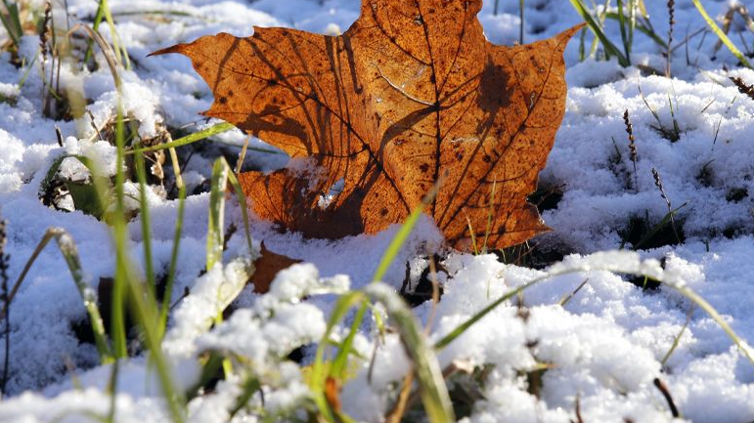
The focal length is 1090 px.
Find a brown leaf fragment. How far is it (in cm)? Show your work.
Location: (396, 103)
Edge pixels: (156, 54), (561, 116)
Size in pixels = √((561 - 156)² + (116 - 54)²) = 410 px
Actual size ≈ 13.6 cm
Depth = focal length · actual size / size in pixels = 1090 · 13.6 / 410 = 36.2 cm
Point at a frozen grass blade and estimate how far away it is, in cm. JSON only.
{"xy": [659, 279], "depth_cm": 30.0}
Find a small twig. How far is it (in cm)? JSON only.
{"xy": [0, 260], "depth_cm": 31.2}
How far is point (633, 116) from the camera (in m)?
0.441
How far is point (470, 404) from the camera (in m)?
0.309
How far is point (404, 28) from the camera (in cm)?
35.3
